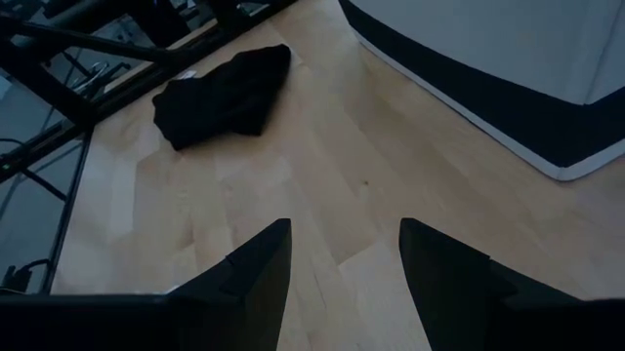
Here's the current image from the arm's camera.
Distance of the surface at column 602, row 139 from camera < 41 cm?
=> yes
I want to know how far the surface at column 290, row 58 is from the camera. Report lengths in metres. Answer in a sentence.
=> The distance from the camera to the surface at column 290, row 58 is 0.511 m.
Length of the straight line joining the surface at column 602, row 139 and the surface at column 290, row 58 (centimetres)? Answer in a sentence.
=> The vector from the surface at column 602, row 139 to the surface at column 290, row 58 has a length of 41.6 cm.
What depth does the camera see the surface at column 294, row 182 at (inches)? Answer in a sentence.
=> The surface at column 294, row 182 has a depth from the camera of 13.4 in.
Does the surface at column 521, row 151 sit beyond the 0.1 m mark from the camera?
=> yes
